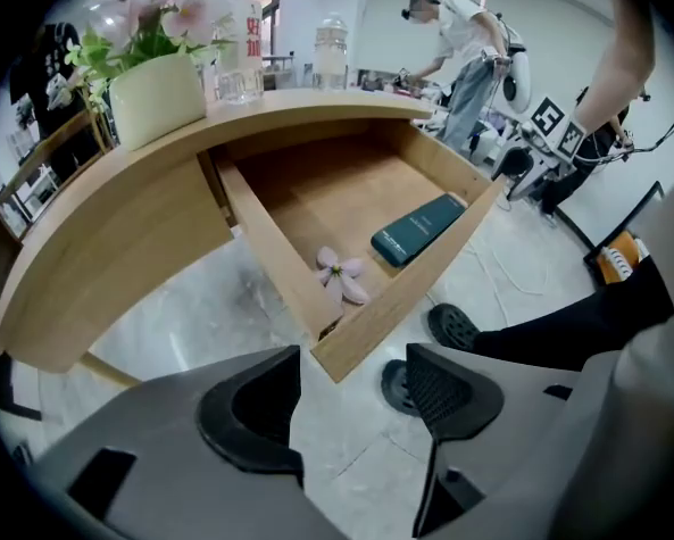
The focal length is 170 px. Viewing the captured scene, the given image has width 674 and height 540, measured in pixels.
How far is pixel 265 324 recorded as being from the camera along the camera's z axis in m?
0.461

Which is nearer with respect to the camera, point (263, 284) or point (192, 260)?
point (192, 260)

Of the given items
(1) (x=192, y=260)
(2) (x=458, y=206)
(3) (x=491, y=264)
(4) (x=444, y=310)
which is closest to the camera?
(1) (x=192, y=260)

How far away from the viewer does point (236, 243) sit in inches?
24.01

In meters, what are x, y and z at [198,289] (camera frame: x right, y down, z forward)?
(-0.474, 0.070, 0.507)

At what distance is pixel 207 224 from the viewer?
6.48 inches

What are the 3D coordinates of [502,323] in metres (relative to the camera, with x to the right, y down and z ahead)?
(0.603, 0.207, 0.458)

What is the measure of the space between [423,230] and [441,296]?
44.9cm

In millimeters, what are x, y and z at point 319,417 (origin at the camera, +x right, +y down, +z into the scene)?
(-46, 351, 340)

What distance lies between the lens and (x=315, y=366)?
40.7 cm

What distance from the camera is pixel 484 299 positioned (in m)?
0.512

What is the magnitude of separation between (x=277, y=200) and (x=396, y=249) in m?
0.152

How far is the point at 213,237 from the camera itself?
18.2 cm

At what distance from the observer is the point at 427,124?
4.152 ft

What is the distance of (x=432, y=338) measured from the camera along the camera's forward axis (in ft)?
1.453

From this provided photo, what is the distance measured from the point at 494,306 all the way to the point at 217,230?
82.4 cm

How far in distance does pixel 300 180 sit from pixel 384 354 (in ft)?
1.451

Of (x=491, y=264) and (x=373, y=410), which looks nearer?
(x=373, y=410)

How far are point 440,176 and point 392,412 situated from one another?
54.1cm

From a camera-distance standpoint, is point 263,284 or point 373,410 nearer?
point 373,410

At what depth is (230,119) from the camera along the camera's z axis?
0.087 meters

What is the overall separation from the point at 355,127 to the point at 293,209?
0.854ft

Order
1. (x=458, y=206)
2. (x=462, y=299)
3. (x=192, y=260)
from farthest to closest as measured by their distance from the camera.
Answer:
1. (x=462, y=299)
2. (x=458, y=206)
3. (x=192, y=260)
